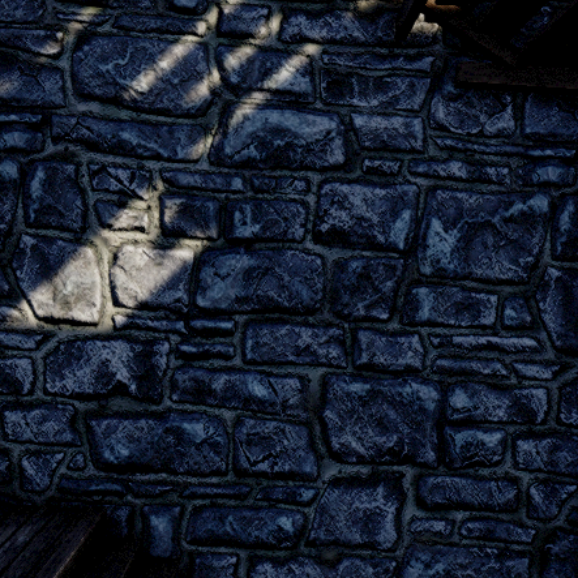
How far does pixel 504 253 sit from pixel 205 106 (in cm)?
295

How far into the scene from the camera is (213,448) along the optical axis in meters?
3.75

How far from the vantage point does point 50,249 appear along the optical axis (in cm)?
366

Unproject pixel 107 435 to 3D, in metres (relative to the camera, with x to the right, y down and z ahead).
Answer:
(-1.66, 1.34, 3.71)

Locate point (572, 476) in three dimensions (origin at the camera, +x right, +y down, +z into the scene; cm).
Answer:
(258, 172, 382)

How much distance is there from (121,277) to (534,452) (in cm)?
409

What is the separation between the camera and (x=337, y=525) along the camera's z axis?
3815 mm

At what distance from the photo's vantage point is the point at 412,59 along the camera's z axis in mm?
3747

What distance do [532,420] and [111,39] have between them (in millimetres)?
5055

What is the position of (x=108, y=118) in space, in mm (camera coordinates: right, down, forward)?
(-1574, -1481, 3653)

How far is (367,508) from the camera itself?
3.82 meters

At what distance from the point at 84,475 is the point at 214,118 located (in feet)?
11.3

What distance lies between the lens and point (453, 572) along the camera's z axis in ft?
12.7

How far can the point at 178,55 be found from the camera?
3666mm

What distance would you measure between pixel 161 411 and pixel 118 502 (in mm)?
951

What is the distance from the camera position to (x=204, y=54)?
12.1 feet

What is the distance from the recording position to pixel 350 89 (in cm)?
373

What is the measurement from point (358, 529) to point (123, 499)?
2195 millimetres
